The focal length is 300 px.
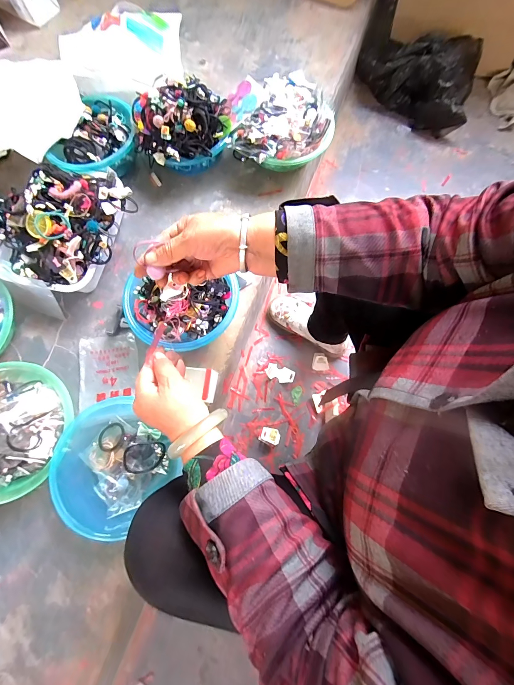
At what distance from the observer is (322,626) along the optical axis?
0.764ft

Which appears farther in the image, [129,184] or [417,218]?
[129,184]

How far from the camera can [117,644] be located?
0.508 m

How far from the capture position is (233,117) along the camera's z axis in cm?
68.3

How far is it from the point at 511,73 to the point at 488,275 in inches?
53.26

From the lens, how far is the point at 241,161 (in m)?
0.766

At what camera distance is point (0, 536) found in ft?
1.773

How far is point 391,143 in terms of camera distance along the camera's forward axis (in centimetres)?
101.0

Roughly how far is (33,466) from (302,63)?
1194 mm

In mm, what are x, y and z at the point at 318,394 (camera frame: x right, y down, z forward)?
(163, 138, 784)

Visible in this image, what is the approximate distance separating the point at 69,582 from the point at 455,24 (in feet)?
6.411

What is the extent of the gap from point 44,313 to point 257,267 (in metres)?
0.562

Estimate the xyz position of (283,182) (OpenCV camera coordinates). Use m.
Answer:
(0.071, -0.428, 0.787)

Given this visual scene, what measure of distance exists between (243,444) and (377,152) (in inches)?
40.82

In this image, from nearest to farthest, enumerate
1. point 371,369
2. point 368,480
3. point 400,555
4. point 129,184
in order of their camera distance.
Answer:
point 400,555 → point 368,480 → point 371,369 → point 129,184

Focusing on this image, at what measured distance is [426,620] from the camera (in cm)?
16.3

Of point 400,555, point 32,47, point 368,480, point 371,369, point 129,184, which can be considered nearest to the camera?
point 400,555

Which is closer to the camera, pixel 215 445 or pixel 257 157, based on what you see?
pixel 215 445

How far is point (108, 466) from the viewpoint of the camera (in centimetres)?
53.8

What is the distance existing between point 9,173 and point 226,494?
1007 millimetres

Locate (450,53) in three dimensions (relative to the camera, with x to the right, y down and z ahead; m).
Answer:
(0.616, -0.919, 0.940)

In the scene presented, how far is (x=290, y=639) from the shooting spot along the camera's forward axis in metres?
0.235

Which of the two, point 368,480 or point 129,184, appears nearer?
point 368,480
